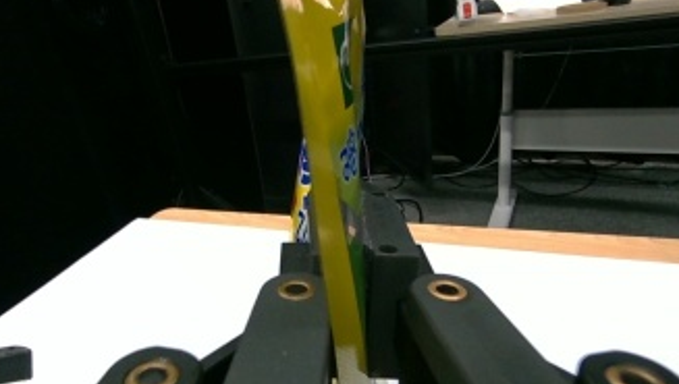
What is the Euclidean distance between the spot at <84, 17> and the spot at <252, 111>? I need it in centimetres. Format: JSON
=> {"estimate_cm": 55.1}
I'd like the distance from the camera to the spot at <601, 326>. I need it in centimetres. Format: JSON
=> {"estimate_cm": 36.4}
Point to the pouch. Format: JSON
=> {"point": [331, 160]}
